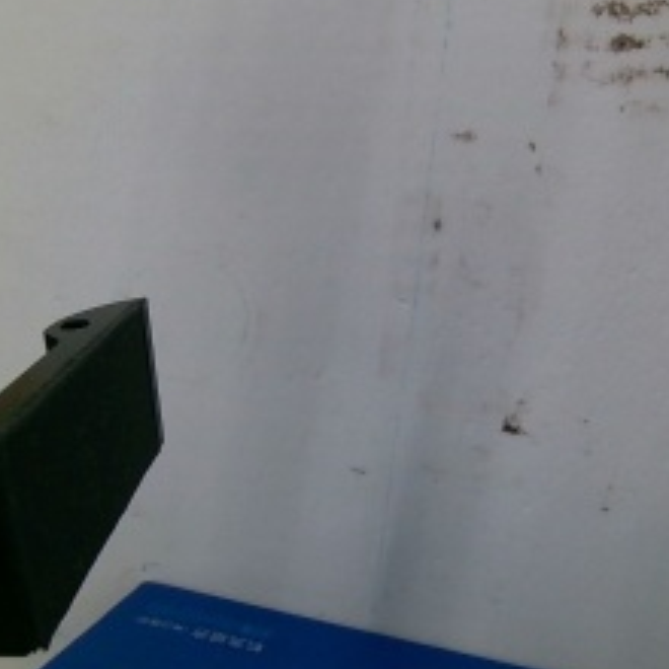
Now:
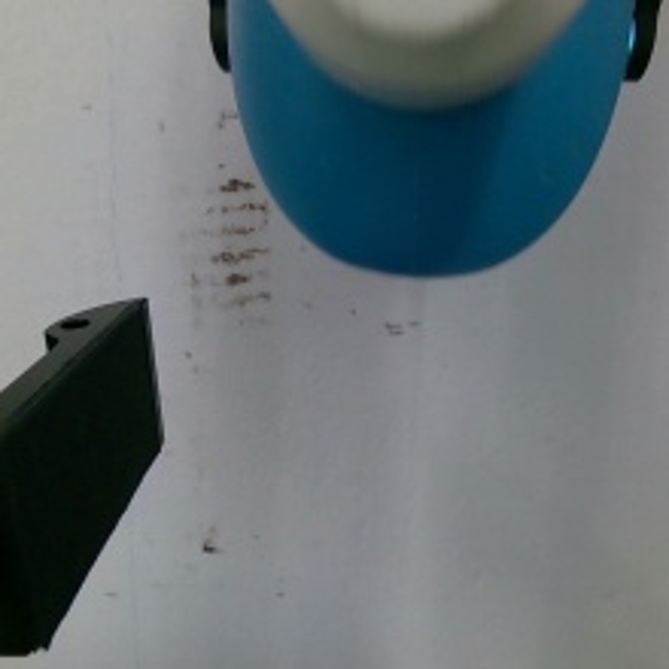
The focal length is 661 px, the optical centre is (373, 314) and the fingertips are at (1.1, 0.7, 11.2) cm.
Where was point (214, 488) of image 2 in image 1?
[535, 343]
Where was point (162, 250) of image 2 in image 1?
out of view
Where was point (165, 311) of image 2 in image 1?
[510, 80]
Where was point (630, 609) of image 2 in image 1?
out of view
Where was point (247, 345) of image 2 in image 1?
[625, 141]
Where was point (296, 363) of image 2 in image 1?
out of view
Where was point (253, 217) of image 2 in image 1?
out of view
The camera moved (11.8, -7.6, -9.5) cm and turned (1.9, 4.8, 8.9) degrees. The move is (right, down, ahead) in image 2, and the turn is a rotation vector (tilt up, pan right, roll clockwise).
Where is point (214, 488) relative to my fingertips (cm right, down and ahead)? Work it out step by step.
Same point in image 1: (535, 343)
Lens distortion: small
With the camera's turn undone = (535, 343) rotated by (-1.9, -4.8, -8.9) degrees = (482, 343)
Parallax in x = 482 - 214 = 268 px
Pixels from centre = 482 - 373 = 109 px
Depth = (focal length · move right - pixels from centre · move ahead) / parallax = (661 · 11.8 - 109 · (-9.5)) / 268 = (7799.8 - (-1035.5)) / 268 = 8835.3 / 268 = 33.0 cm
Right of the camera = (x - centre x) · depth / focal length = (214 - 373) · 33.0 / 661 = -7.9 cm
Down from the camera = (y - centre y) · depth / focal length = (488 - 314) · 33.0 / 661 = 8.7 cm
From the fingertips = (right, down, depth) - fingertips = (-7.9, 8.7, 33.0) - (1.1, 0.7, 11.2) = (-9.0, 8.0, 21.8) cm
Between the fingers? no
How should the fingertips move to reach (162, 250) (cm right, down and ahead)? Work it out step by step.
Same point in image 1: out of view, so can't triangulate
Depth by eye ≈ 32.4 cm
Right of the camera = (x - centre x) · depth / focal length = (162 - 373) · 32.4 / 661 = -10.3 cm
Down from the camera = (y - centre y) · depth / focal length = (250 - 314) · 32.4 / 661 = -3.1 cm
From the fingertips = (right, down, depth) - fingertips = (-10.3, -3.1, 32.4) - (1.1, 0.7, 11.2) = (-11.4, -3.8, 21.2) cm
Between the fingers? no
